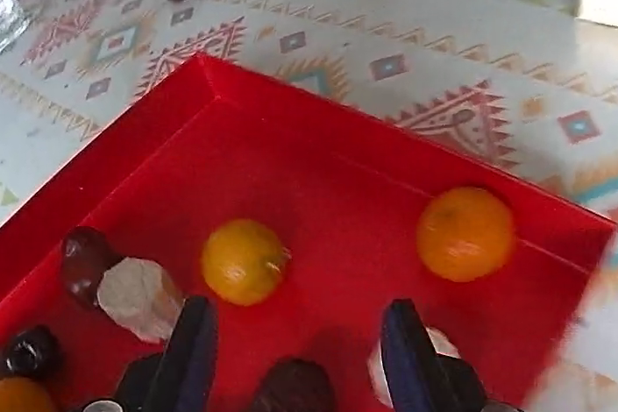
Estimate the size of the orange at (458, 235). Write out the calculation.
Actual size ≈ 3.7 cm
Edges: (418, 252), (511, 215)
Size in the image = √((511 - 418)² + (252 - 215)²) = 100 px
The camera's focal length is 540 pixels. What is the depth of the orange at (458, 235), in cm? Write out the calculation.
Distance = focal length × actual size / size in the image = 540 × 3.7 / 100 = 20.0 cm
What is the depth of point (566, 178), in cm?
22.4
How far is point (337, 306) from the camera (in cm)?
21.1
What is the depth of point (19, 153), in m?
0.343
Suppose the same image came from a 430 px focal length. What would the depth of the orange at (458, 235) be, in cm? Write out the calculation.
Distance = focal length × actual size / size in the image = 430 × 3.7 / 100 = 15.9 cm
